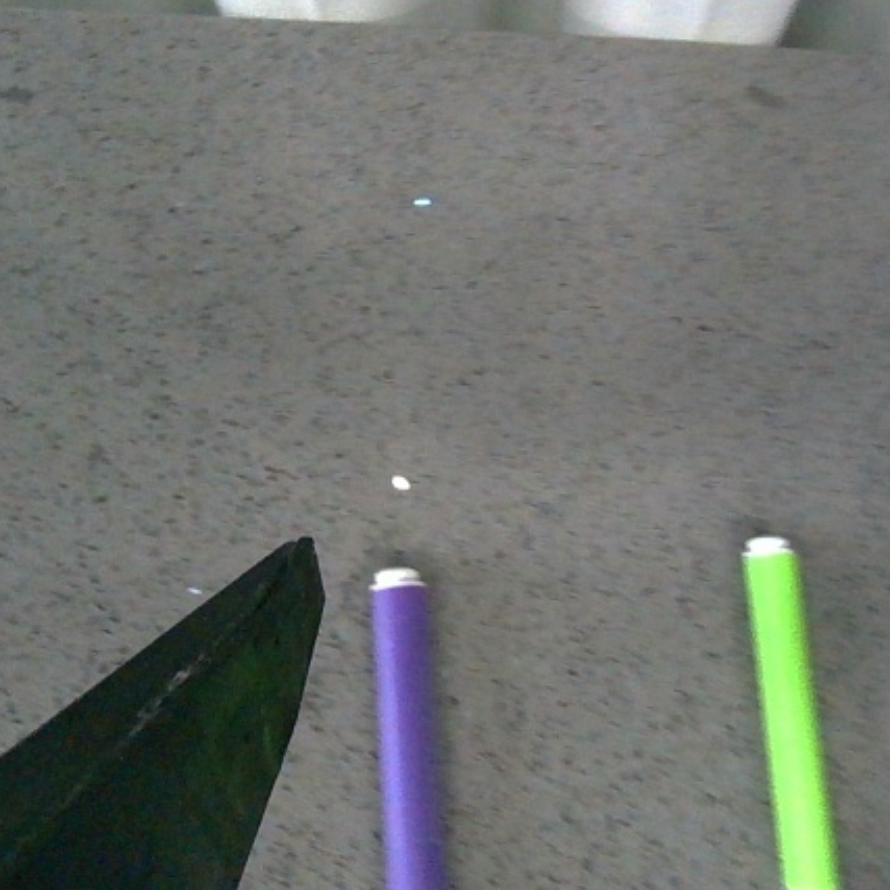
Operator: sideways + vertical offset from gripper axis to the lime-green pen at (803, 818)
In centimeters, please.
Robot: 5.7 cm to the right; 15.1 cm down.
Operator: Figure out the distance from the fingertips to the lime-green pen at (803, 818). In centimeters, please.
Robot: 17.5 cm.
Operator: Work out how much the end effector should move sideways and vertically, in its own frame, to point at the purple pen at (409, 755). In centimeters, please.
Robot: 5.5 cm to the left; 13.3 cm down.
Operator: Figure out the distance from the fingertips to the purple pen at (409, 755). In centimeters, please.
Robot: 16.2 cm.
